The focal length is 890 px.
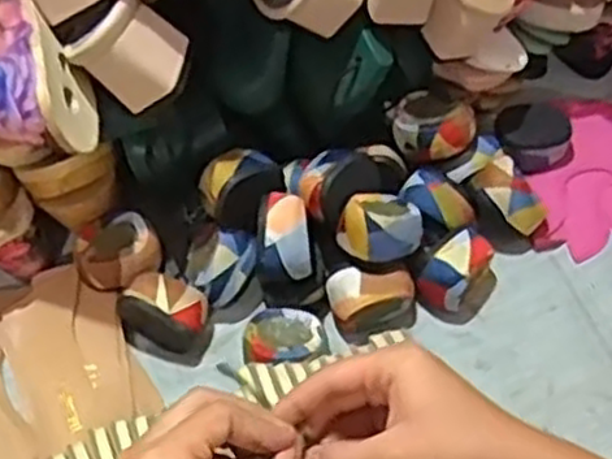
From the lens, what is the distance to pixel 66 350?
0.66 metres

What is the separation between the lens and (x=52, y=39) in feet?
1.84

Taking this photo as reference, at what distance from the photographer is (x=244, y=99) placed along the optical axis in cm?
66.1

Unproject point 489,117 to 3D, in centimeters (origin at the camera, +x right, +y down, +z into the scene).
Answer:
(15.4, -9.4, 75.0)

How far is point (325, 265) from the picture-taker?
2.193ft

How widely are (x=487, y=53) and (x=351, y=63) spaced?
0.11 meters

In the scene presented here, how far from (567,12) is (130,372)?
430 mm

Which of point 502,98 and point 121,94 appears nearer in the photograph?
point 121,94

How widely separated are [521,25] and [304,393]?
432mm

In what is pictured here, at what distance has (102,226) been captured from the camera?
0.67m

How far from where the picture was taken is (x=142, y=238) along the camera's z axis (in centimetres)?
65.8

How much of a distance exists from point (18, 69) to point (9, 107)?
22 mm

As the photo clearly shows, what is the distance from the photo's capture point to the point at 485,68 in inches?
27.71

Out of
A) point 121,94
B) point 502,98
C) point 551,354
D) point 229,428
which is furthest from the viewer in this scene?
point 502,98

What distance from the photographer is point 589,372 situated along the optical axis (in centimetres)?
62.6

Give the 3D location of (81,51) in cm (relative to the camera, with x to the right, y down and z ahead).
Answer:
(-13.6, -10.8, 56.1)

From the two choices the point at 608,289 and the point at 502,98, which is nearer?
the point at 608,289

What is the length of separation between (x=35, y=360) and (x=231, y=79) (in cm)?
24.9

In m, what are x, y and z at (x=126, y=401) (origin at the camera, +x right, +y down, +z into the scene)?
(-0.129, 0.124, 0.643)

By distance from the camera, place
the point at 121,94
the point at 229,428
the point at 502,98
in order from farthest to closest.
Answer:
the point at 502,98
the point at 121,94
the point at 229,428

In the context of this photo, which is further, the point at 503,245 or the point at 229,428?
the point at 503,245

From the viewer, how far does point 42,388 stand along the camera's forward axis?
2.116 ft

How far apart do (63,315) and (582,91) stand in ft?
1.65
